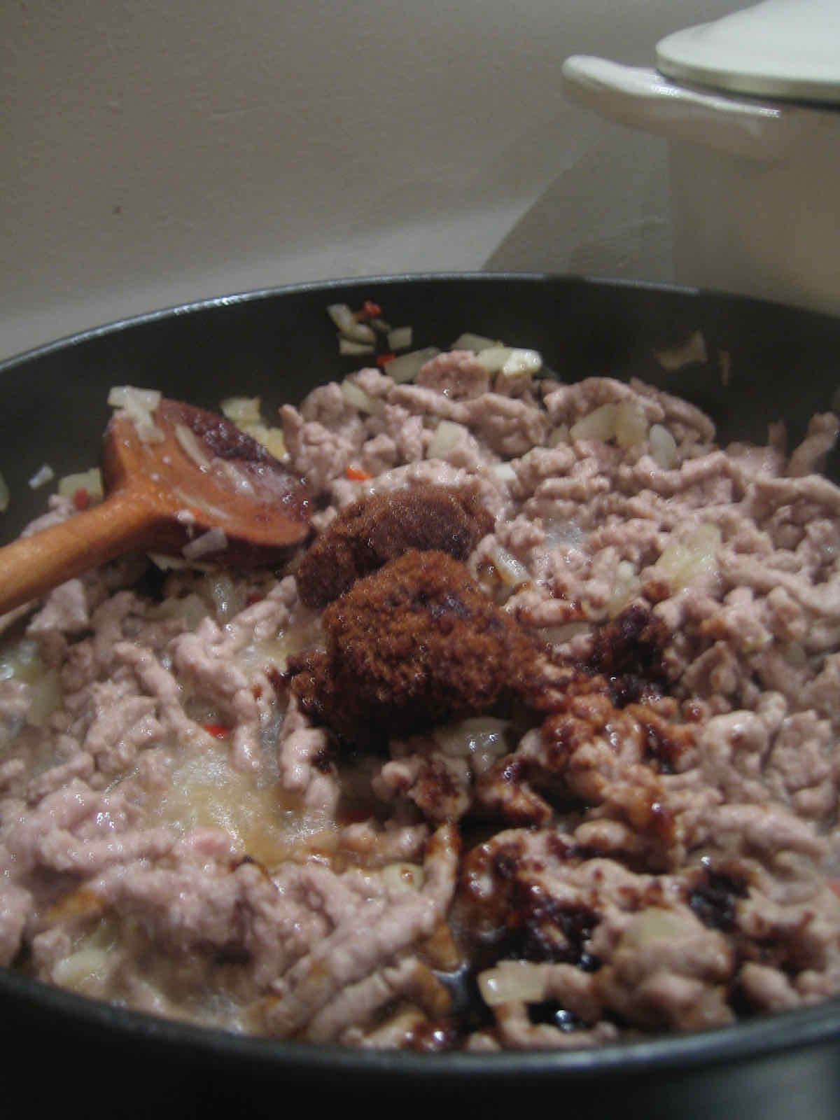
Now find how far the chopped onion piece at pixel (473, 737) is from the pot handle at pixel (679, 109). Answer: I get 18.9 centimeters.
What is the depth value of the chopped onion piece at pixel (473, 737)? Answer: It's 30.8 centimeters away.
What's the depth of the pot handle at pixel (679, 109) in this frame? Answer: 34.9 centimeters, roughly.
